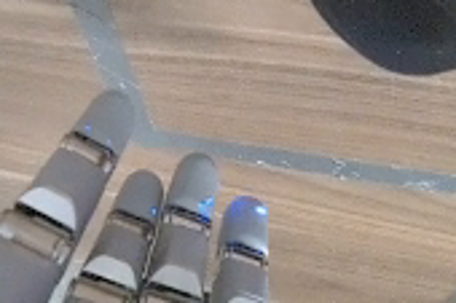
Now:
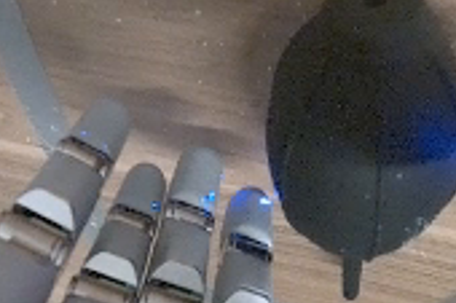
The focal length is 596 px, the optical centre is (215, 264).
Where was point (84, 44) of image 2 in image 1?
out of view
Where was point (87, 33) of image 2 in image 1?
out of view
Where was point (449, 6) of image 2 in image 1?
out of view
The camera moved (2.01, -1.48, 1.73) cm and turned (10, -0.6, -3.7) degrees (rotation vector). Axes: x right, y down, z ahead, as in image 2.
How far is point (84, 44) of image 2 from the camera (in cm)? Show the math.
Match in image 1: out of view, so can't triangulate
Depth by eye ~ 20.0 cm
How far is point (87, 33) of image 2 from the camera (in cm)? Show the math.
Match in image 1: out of view, so can't triangulate
Depth by eye ~ 19.6 cm
